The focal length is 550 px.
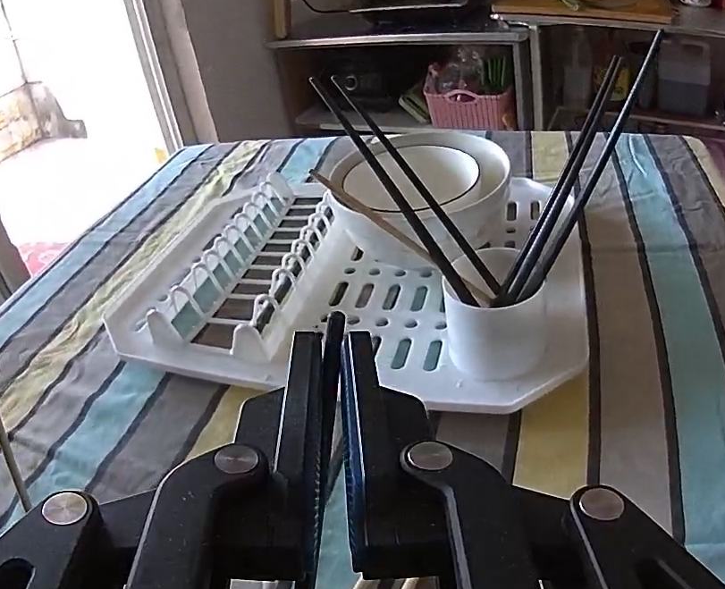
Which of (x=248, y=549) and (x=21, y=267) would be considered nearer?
(x=248, y=549)

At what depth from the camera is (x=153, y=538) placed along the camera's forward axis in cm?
6.4

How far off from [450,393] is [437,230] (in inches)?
4.87

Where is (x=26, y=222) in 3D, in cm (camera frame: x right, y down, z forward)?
(-164.9, -30.4, 233.4)

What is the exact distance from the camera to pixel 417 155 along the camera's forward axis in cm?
49.0

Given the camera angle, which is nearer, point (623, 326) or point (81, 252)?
point (623, 326)

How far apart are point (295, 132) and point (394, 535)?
1661 millimetres

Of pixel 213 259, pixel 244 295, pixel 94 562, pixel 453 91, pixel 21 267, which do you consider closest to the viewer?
pixel 94 562

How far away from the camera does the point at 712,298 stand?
37.9 cm

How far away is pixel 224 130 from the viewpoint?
1.392 m

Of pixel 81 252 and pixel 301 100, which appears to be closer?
pixel 81 252

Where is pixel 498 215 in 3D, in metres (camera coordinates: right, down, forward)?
(0.107, -0.060, 0.421)

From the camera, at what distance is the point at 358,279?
47.0 centimetres

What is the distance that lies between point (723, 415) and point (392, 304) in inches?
10.49

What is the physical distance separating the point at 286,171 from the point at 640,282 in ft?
1.460

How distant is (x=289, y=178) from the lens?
65.9 centimetres

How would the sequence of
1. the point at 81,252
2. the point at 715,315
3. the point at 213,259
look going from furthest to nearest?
1. the point at 81,252
2. the point at 213,259
3. the point at 715,315

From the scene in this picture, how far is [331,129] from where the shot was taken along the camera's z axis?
61.91 inches

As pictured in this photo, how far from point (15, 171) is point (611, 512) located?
12.357ft

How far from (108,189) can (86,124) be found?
827 millimetres

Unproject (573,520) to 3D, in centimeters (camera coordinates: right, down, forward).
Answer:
(3.0, 3.3, 7.1)

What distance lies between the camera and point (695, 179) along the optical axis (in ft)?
1.681

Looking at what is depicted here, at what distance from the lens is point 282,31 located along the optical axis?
1.408m
